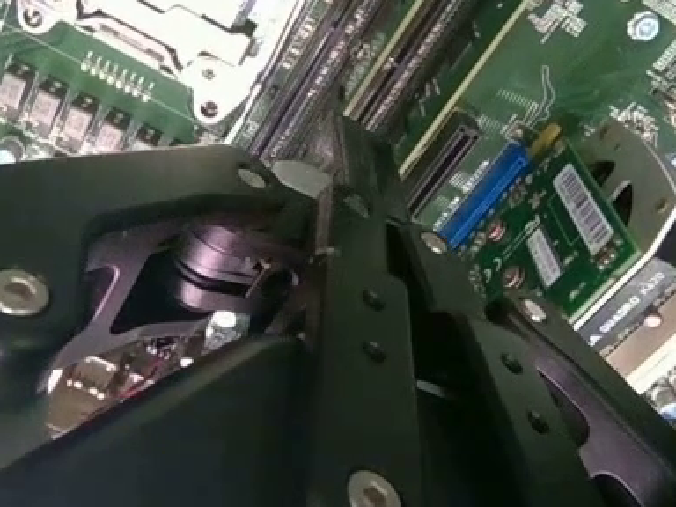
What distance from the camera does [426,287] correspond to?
118mm

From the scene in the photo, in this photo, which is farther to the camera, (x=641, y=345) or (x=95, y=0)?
(x=641, y=345)

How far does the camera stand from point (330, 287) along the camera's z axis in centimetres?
9.5

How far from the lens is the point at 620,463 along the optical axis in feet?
0.354

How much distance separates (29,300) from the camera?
0.072 m

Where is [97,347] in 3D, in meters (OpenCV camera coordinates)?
(-0.034, 0.013, 0.097)

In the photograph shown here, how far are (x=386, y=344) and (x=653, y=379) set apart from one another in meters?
0.187

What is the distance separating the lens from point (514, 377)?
0.097 m

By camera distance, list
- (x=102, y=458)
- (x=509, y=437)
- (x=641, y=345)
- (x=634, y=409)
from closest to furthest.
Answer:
(x=102, y=458)
(x=509, y=437)
(x=634, y=409)
(x=641, y=345)

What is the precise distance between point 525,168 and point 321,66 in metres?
0.066

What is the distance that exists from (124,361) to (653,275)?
0.581ft

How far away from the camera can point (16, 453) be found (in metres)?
0.067

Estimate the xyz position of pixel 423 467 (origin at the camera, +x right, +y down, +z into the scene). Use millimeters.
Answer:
(9, 22, 74)

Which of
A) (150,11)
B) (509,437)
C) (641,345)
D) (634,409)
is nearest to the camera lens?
(509,437)

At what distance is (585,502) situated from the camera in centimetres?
8.1

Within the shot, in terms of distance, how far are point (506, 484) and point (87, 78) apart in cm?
17.0

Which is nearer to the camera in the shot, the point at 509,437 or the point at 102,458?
the point at 102,458

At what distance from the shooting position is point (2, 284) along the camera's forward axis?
0.235ft

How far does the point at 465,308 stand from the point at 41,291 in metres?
0.069

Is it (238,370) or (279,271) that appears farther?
(279,271)

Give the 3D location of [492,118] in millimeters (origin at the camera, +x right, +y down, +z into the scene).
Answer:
(46, -40, 207)

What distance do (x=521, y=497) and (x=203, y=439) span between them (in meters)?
0.035

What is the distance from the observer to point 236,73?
0.646ft
